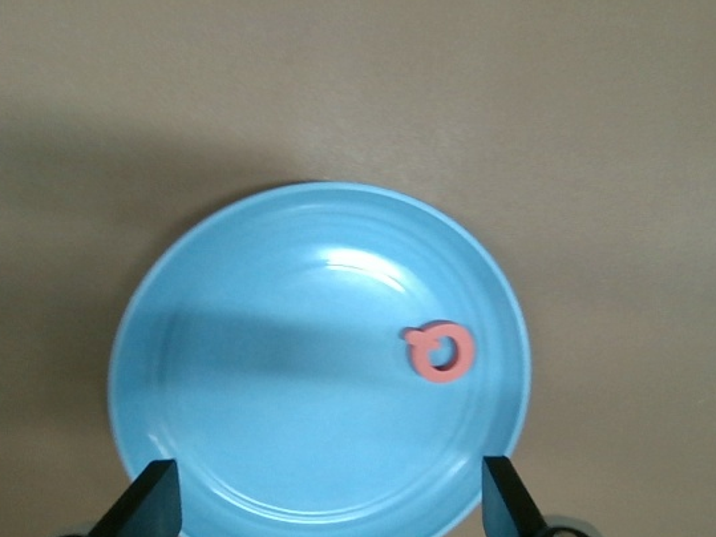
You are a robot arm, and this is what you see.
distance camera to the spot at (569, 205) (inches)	10.6
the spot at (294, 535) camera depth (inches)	10.2
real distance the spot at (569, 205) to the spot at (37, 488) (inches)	11.9
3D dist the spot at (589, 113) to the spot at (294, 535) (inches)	10.4
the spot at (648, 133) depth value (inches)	10.6
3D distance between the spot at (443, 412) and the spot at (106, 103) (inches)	8.6
